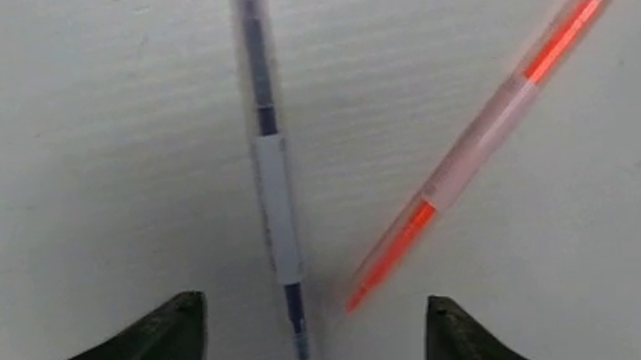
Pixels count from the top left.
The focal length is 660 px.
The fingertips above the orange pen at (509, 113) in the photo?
no
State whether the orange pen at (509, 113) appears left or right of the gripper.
right
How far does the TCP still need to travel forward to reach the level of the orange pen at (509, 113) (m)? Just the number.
0.079
